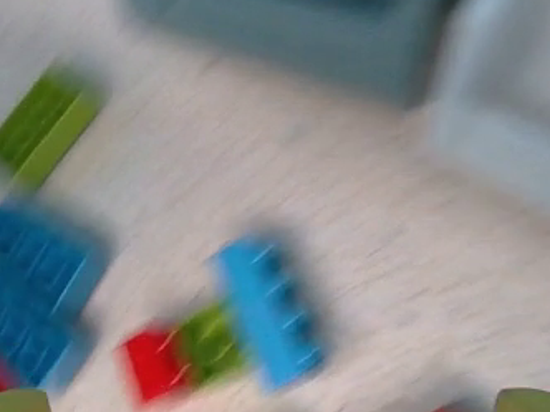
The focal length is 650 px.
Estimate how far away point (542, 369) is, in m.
0.261
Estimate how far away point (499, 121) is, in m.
0.251
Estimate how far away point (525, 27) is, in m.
0.307
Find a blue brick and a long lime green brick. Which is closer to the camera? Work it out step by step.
Blue brick: pixel (267, 310), depth ≈ 27.0 cm
Long lime green brick: pixel (62, 103), depth ≈ 35.1 cm
Depths: 27.0 < 35.1
Closer: blue brick
